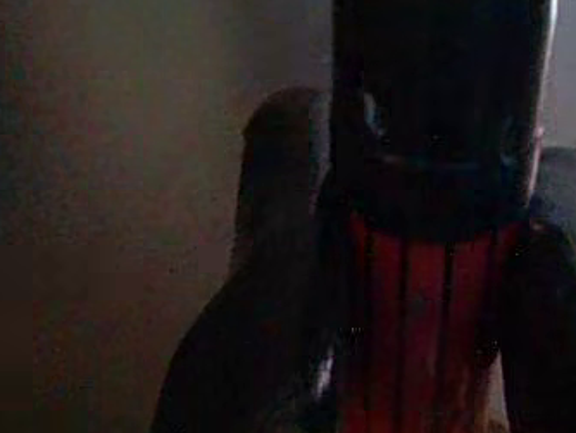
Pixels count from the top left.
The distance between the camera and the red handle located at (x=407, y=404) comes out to 0.091 m.
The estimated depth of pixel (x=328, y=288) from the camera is 0.072 m.
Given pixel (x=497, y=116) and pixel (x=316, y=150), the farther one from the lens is pixel (x=316, y=150).
